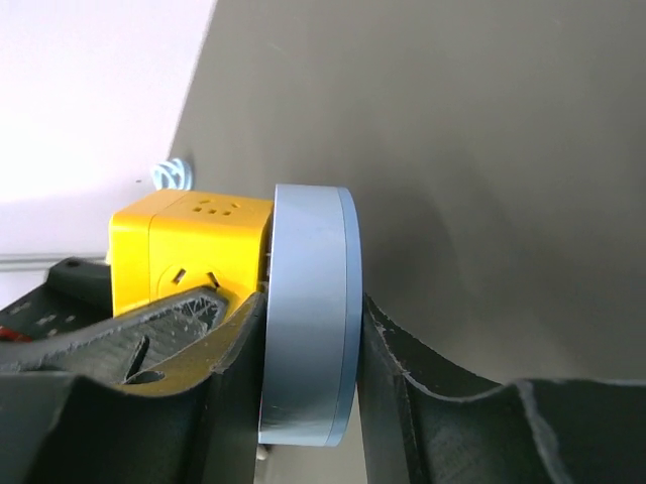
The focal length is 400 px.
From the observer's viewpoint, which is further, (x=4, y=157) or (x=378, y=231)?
(x=4, y=157)

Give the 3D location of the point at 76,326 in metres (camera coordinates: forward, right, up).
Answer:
(0.215, -0.136, -0.044)

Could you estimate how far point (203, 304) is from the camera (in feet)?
0.527

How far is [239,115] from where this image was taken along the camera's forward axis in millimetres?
375

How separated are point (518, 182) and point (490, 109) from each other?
31 millimetres

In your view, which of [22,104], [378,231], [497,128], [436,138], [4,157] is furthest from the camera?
[4,157]

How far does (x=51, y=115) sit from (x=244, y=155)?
0.354m

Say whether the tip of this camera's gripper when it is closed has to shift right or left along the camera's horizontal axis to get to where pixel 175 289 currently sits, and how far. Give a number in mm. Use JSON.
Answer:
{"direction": "left", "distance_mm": 58}

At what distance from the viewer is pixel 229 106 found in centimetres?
40.0

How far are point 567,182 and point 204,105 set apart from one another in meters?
0.443

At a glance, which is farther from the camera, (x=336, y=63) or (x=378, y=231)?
(x=336, y=63)

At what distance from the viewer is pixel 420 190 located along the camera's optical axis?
180 mm

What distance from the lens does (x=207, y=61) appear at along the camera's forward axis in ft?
1.520

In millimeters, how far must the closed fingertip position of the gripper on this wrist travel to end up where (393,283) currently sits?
60

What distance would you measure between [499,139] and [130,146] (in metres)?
0.617

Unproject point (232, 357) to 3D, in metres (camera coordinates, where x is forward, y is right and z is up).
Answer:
(0.085, -0.019, -0.024)

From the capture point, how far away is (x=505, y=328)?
0.144m

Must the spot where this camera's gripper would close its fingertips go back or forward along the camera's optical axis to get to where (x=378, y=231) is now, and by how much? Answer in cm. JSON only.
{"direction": "forward", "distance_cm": 5.6}

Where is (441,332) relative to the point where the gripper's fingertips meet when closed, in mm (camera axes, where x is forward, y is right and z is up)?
(21, 55, -17)

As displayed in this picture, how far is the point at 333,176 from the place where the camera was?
0.786ft

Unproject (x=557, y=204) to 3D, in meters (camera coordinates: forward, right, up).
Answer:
(0.128, 0.077, 0.013)

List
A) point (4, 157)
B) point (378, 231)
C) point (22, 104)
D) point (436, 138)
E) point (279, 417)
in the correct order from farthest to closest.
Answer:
point (4, 157)
point (22, 104)
point (378, 231)
point (436, 138)
point (279, 417)

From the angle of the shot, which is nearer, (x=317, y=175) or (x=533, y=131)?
(x=533, y=131)

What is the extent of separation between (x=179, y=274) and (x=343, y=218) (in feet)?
0.248

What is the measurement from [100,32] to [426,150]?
1.454ft

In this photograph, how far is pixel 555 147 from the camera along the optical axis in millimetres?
129

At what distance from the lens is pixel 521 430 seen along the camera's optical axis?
35 millimetres
